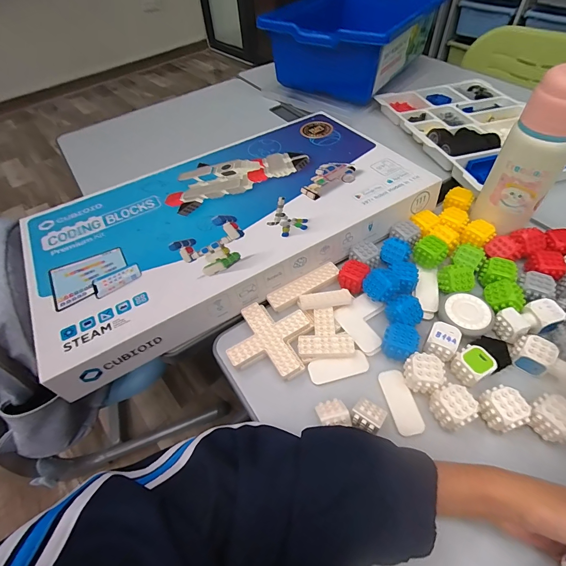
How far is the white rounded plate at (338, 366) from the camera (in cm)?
37.2
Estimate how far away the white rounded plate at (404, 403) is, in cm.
34.4
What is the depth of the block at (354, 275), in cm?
42.5
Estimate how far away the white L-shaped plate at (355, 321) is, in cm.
40.0
